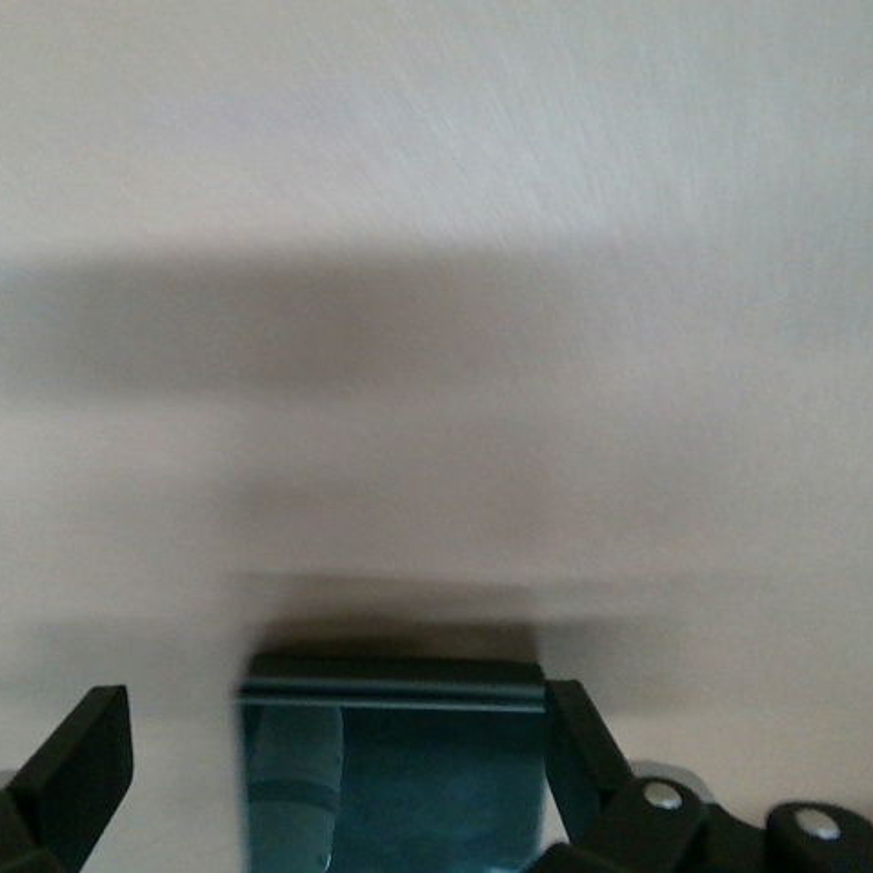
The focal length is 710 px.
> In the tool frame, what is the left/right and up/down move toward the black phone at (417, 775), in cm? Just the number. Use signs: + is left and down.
(-1.8, 1.6)
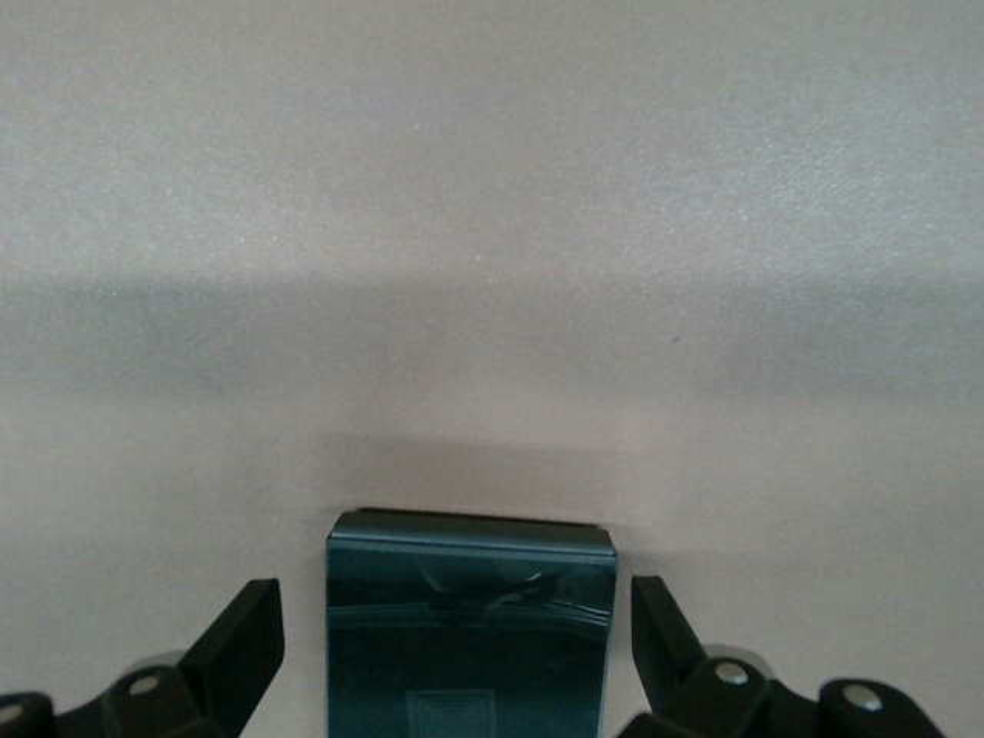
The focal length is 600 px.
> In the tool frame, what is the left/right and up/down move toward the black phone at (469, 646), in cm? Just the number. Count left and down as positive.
(-0.4, 0.3)
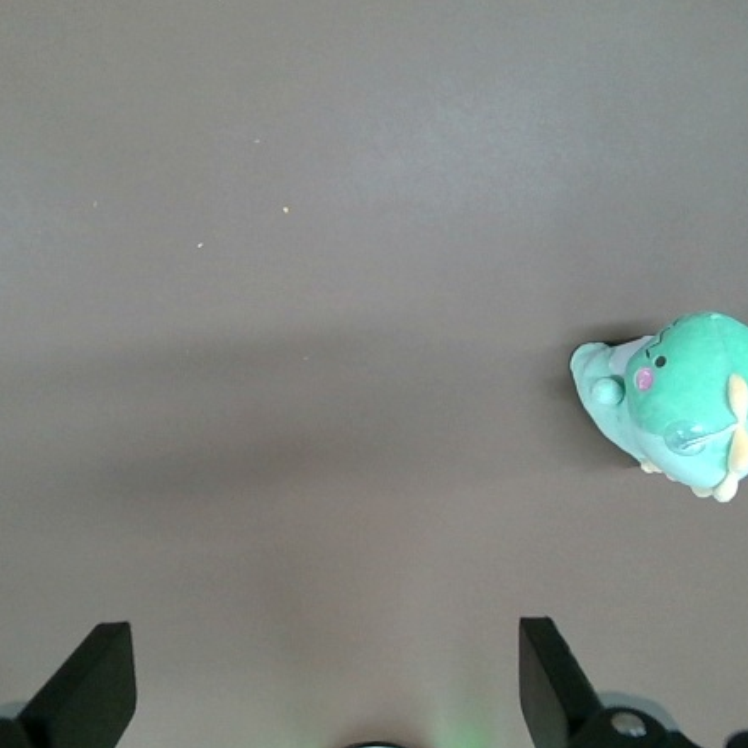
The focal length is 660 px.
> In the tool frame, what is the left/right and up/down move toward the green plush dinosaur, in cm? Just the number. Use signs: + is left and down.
(-22.1, -2.4)
